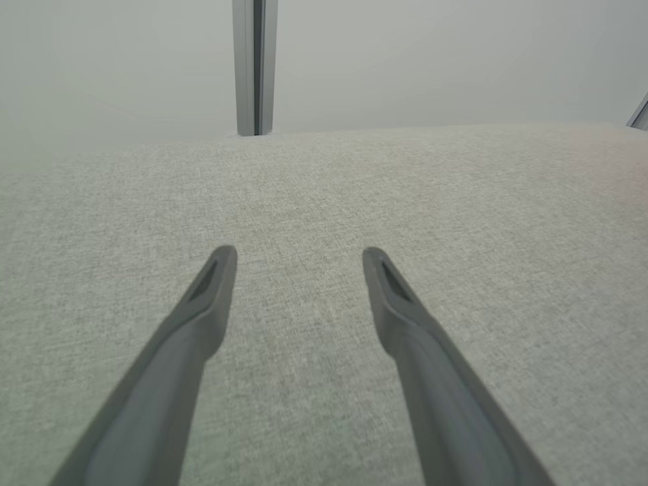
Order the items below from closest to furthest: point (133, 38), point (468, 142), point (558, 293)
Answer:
point (558, 293) < point (468, 142) < point (133, 38)

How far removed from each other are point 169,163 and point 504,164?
0.27 metres

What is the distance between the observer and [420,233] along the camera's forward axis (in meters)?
0.19

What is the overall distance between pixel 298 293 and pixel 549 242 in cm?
15.1

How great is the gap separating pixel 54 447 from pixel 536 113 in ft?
3.15

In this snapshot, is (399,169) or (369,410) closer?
(369,410)

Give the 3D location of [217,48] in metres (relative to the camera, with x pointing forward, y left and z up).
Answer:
(0.473, 0.160, 0.293)

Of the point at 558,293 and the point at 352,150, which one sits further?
the point at 352,150

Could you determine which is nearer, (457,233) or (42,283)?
(42,283)

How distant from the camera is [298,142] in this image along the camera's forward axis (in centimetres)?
28.3

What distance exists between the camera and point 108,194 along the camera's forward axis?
0.647ft

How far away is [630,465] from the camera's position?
11.1cm

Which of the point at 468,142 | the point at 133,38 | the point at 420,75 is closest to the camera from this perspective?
the point at 468,142

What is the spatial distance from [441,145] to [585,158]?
0.461 feet

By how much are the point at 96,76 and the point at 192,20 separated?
0.16 metres

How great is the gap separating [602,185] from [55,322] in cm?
36.8

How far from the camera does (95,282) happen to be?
5.60 inches

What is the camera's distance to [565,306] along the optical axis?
159mm

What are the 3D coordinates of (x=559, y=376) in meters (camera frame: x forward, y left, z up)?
(0.131, -0.092, -0.053)

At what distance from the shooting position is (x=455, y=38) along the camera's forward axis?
23.35 inches

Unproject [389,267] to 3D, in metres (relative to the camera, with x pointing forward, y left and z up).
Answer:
(0.094, -0.018, -0.007)

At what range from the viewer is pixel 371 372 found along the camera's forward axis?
0.407 ft

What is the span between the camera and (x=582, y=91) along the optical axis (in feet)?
2.52
